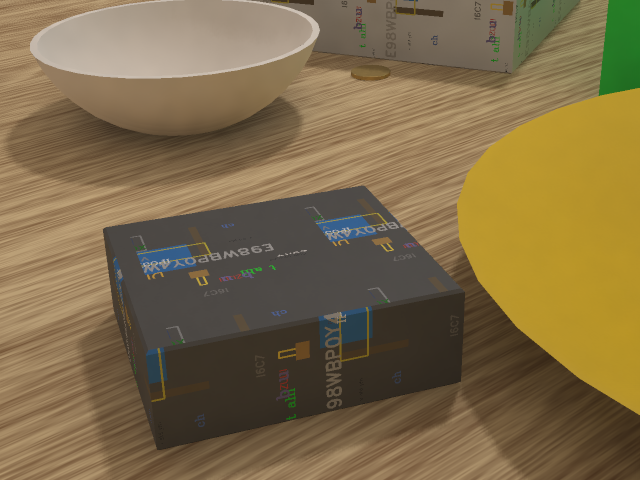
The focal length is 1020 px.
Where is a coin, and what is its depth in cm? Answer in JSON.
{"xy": [370, 72], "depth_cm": 49.0}
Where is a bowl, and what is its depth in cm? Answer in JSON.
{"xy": [176, 51], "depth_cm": 48.5}
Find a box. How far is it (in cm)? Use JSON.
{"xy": [279, 313], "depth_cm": 24.3}
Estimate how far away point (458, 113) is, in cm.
44.3
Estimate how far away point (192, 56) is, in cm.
48.4
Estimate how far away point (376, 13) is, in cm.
50.5
